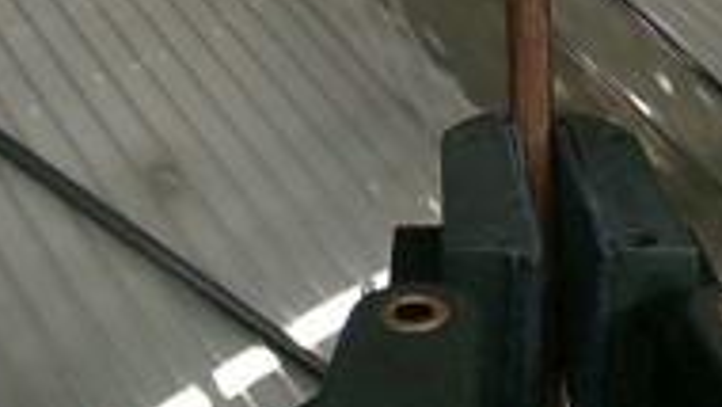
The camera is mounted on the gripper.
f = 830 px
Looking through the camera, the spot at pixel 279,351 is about 22.3 centimetres away.
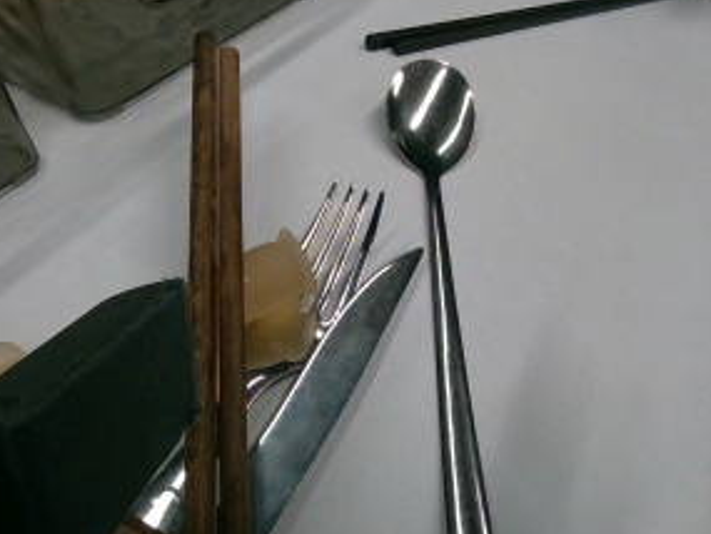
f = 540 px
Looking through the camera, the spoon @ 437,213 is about 18.8 centimetres away.
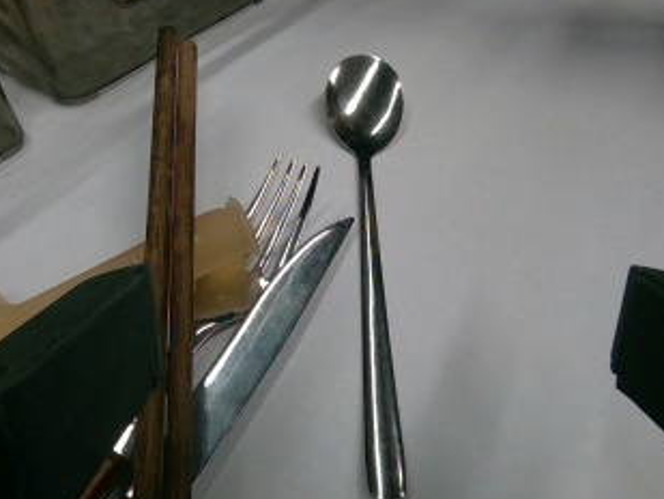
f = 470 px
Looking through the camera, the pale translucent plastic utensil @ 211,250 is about 14.4 centimetres away.
